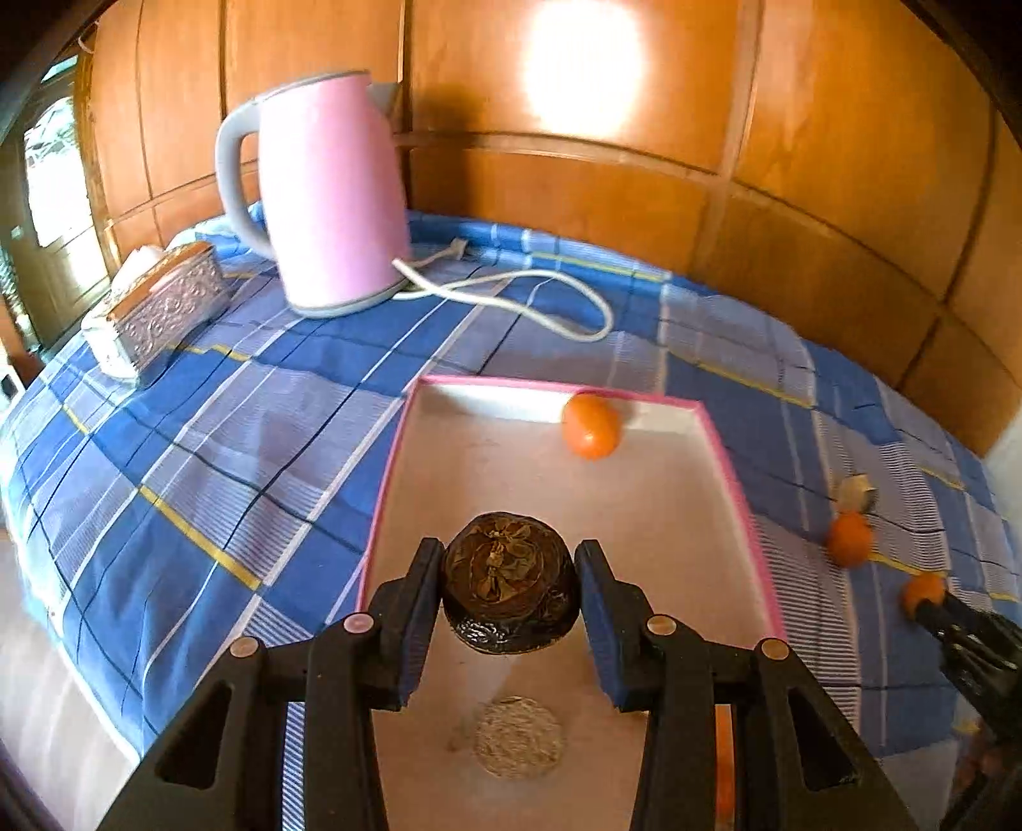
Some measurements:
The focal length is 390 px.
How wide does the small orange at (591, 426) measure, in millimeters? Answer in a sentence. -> A grasp on the small orange at (591, 426) requires a jaw opening of about 39 mm.
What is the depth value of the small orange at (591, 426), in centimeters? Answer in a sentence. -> The camera sees the small orange at (591, 426) at a depth of 22.4 cm.
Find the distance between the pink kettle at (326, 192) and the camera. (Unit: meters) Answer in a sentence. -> From the viewpoint of this photo, the pink kettle at (326, 192) is 0.264 m away.
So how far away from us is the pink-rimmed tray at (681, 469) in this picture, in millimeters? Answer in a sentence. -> From where the picture was taken, the pink-rimmed tray at (681, 469) is about 240 mm away.
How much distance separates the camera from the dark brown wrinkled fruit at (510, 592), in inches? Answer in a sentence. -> In camera coordinates, the dark brown wrinkled fruit at (510, 592) has a depth of 3.9 in.
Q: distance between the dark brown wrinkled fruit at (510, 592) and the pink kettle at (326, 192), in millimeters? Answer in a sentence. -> distance from the dark brown wrinkled fruit at (510, 592) to the pink kettle at (326, 192) is roughly 346 mm
